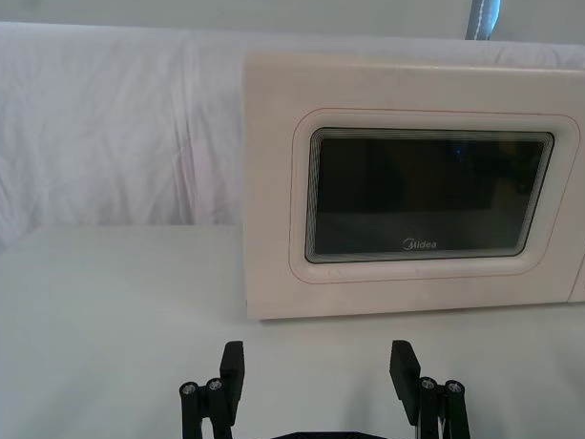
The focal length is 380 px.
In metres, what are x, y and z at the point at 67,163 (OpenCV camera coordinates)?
(-0.384, -0.095, 0.643)

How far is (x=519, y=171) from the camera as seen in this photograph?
352 millimetres

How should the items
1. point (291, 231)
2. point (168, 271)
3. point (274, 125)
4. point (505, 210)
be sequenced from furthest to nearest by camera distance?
point (168, 271), point (505, 210), point (291, 231), point (274, 125)

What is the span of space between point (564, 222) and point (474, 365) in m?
0.170

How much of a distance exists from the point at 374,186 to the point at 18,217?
65.0 centimetres

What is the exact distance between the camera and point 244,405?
29.7cm

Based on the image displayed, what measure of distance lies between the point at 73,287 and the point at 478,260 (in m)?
0.458

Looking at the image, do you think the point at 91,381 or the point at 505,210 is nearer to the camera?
the point at 91,381

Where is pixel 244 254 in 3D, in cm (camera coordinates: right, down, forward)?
(-4.2, 3.1, 33.4)

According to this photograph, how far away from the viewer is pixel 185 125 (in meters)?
0.639

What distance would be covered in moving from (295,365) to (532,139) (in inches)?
11.62

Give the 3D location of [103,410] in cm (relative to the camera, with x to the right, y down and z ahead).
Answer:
(-14.8, 15.0, 29.3)

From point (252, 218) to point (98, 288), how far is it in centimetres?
25.2

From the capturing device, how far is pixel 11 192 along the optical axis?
0.652 metres

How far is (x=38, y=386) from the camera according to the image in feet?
1.032

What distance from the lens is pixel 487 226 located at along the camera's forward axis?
37.1 cm

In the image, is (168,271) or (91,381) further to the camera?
(168,271)

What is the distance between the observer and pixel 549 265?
0.389 metres

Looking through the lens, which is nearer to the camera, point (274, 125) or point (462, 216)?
point (274, 125)

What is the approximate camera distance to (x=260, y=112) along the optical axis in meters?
0.289

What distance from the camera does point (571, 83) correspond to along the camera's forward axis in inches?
12.50

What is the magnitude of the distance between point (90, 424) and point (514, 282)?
41.0cm

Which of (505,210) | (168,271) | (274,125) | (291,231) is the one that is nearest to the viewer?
(274,125)
